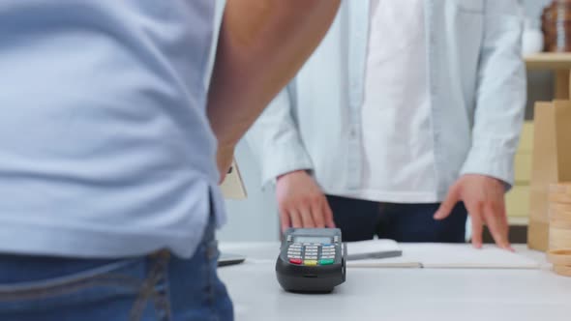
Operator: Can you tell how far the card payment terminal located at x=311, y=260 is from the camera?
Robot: 1.21 m
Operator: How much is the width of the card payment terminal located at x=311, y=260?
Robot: 0.09 m
